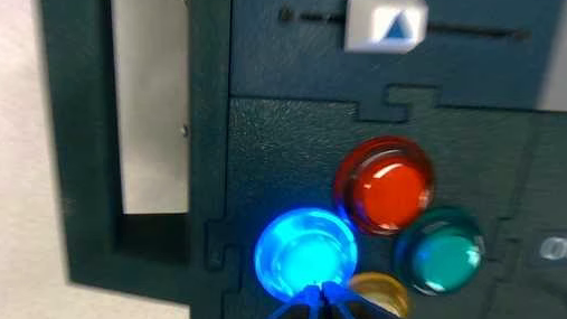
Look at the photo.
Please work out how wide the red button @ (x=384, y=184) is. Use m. 0.030
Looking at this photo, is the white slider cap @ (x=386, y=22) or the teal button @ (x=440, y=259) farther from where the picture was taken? teal button
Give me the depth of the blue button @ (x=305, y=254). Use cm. 14.8
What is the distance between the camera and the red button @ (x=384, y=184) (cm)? 14.5
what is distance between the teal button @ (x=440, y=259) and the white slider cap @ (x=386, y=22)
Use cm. 7.7
